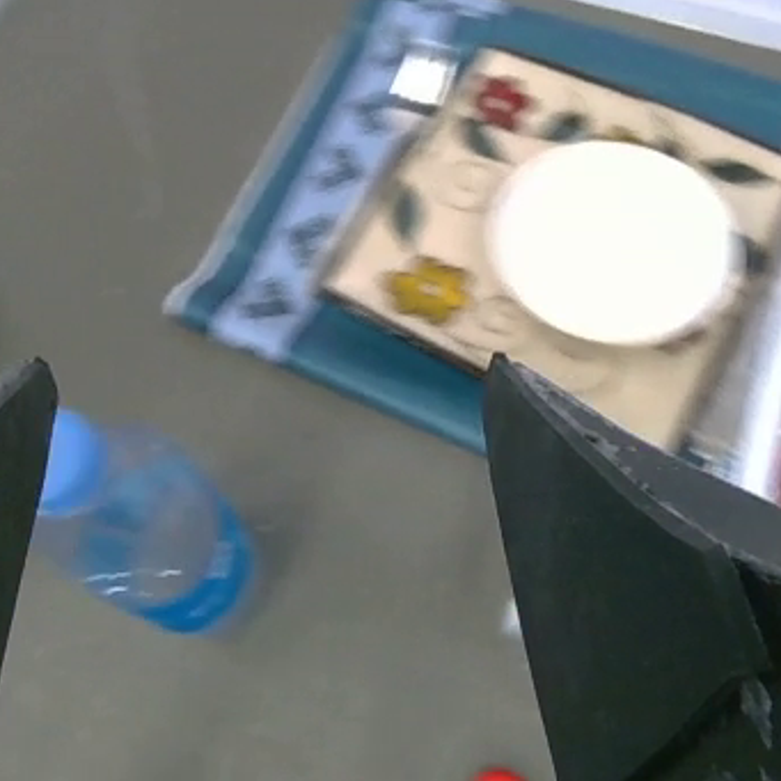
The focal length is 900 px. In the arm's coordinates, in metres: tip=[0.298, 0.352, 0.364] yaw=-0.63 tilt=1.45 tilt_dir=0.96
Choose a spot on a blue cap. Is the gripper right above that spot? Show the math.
Blue cap: at (74, 456)
Going straight down, the gripper lands at: (401, 678)
Offset right in the image ~ -0.087 m
Offset up in the image ~ 0.038 m
Image right, in the arm's axes = (cos(yaw), sin(yaw)) = (cos(-0.63), sin(-0.63)) = (0.808, -0.589)
Image up, in the arm's axes = (-sin(yaw), cos(yaw)) = (0.589, 0.808)
Move = offset right * image right + offset up * image up = -0.087 * (0.808, -0.589) + 0.038 * (0.589, 0.808) = (-0.048, 0.082) m
New position = tip + move = (0.298, 0.352) + (-0.048, 0.082) = (0.250, 0.434) m
Distance to move = sqrt((-0.048)**2 + 0.082**2) = 0.095 m
Lined up (within 0.02 m)? 0.095 >= 0.02, so no
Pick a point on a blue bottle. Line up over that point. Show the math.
Blue bottle: at (136, 523)
Going straight down, the gripper lands at: (401, 678)
Offset right in the image ~ -0.082 m
Offset up in the image ~ 0.031 m
Image right, in the arm's axes = (cos(yaw), sin(yaw)) = (cos(-0.63), sin(-0.63)) = (0.808, -0.589)
Image up, in the arm's axes = (-sin(yaw), cos(yaw)) = (0.589, 0.808)
Move = offset right * image right + offset up * image up = -0.082 * (0.808, -0.589) + 0.031 * (0.589, 0.808) = (-0.048, 0.073) m
New position = tip + move = (0.298, 0.352) + (-0.048, 0.073) = (0.250, 0.425) m
Distance to move = sqrt((-0.048)**2 + 0.073**2) = 0.087 m
Lined up to begin with (within 0.02 m)? 0.087 >= 0.02, so no
